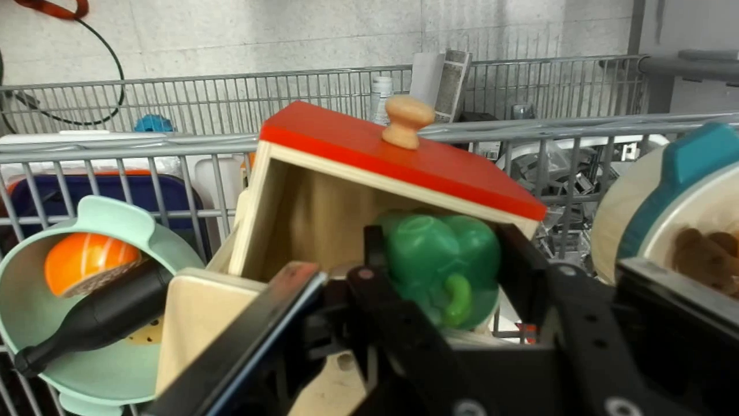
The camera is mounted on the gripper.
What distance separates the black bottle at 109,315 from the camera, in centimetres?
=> 23.6 centimetres
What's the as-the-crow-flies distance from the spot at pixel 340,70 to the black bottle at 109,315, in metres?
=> 0.659 metres
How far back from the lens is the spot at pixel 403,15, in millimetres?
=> 867 millimetres
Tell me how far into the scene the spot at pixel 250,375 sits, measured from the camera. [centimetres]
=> 8.5 centimetres
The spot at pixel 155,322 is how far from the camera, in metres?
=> 0.275 metres
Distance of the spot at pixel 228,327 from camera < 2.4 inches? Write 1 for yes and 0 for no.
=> 0
